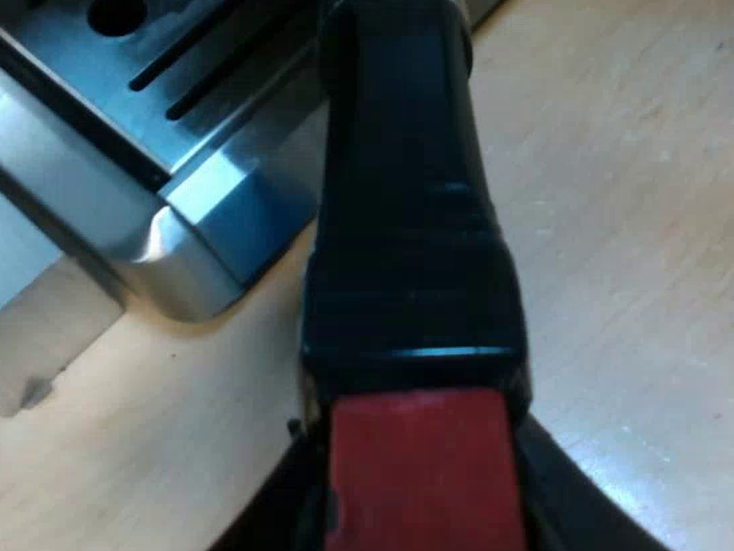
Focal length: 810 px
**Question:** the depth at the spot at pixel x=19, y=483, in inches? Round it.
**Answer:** The estimated depth of the spot at pixel x=19, y=483 from the camera is 10 in.

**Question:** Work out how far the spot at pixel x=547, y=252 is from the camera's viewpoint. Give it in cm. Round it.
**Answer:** From where the picture was taken, the spot at pixel x=547, y=252 is about 28 cm away.

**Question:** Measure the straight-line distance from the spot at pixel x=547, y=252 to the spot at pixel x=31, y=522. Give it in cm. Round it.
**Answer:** The spot at pixel x=547, y=252 and the spot at pixel x=31, y=522 sit about 19 cm from each other.

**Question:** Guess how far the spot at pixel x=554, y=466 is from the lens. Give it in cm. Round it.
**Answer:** The depth of the spot at pixel x=554, y=466 is 8 cm.

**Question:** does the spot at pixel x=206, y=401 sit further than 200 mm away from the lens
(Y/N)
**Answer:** Y.

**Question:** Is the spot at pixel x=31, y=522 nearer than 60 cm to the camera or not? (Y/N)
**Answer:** Y.

